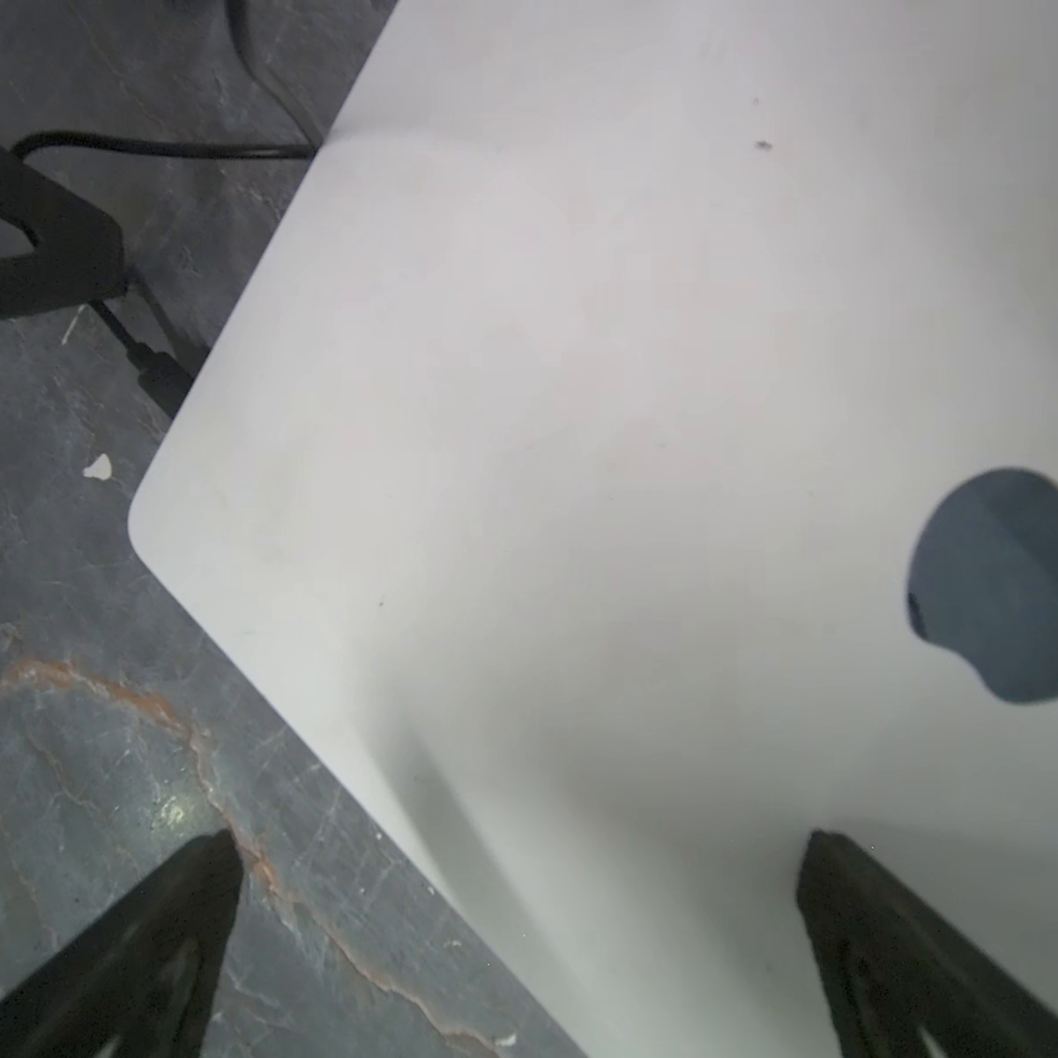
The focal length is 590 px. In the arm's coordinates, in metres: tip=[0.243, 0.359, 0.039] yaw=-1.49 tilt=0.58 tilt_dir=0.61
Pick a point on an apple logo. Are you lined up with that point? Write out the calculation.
Apple logo: at (1018, 570)
Where the gripper would land: (552, 820)
Gap right in the picture ≈ 0.072 m
Gap up in the picture ≈ 0.044 m
Picture right, in the arm's axes = (cos(yaw), sin(yaw)) = (cos(-1.49), sin(-1.49)) = (0.081, -0.997)
Picture up, in the arm's axes = (-sin(yaw), cos(yaw)) = (0.997, 0.081)
Move = gap right × picture right + gap up × picture up = 0.072 × (0.081, -0.997) + 0.044 × (0.997, 0.081) = (0.050, -0.068) m
Goal = tip + move = (0.243, 0.359) + (0.050, -0.068) = (0.293, 0.291) m
Distance to move = √(0.050² + (-0.068)²) = 0.084 m
Lined up (within 0.02 m)? 0.084 ≥ 0.02, so no
